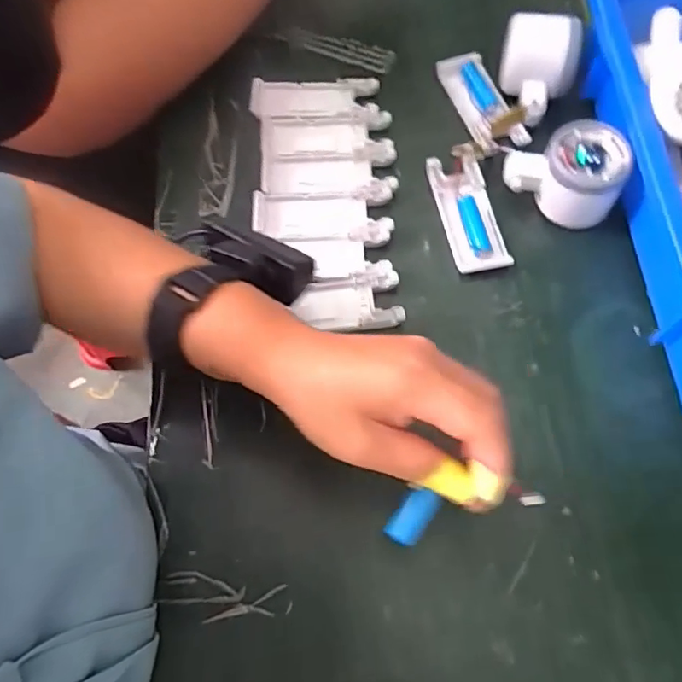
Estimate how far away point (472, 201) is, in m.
0.41
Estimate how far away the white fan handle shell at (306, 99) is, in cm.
46.2
